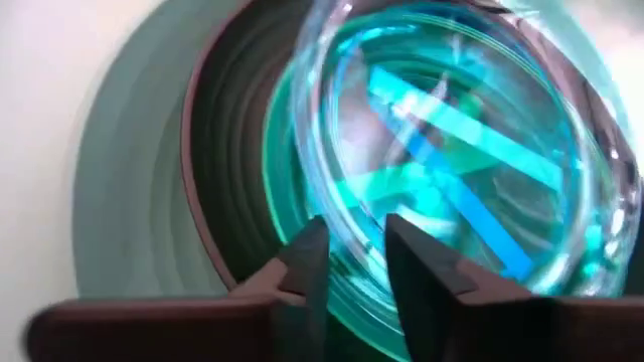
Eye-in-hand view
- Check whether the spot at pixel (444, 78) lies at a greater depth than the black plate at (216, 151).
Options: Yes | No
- Yes
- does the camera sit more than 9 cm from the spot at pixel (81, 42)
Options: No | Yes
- Yes
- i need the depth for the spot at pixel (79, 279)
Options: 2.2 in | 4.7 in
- 4.7 in
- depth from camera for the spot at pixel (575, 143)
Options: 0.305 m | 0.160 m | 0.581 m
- 0.160 m
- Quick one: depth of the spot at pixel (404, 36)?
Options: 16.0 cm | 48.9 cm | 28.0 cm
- 16.0 cm
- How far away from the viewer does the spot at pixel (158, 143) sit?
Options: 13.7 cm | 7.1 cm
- 13.7 cm
